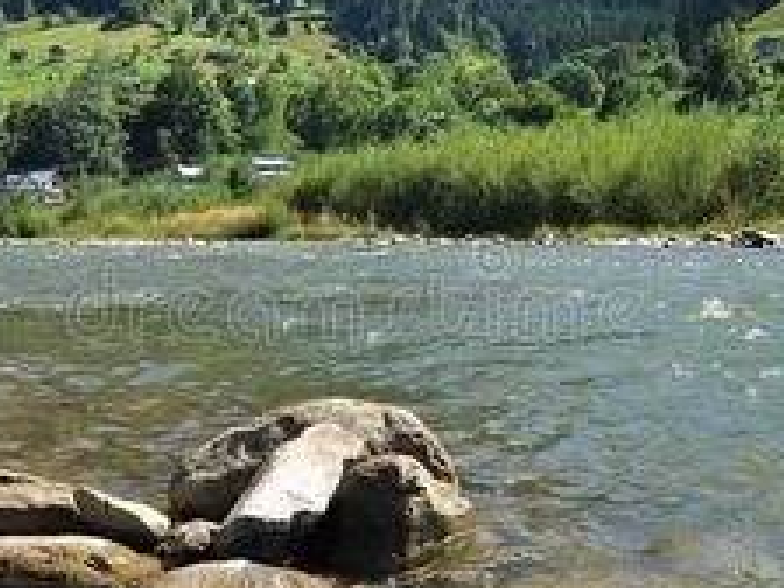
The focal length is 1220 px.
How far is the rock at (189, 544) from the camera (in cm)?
787.1
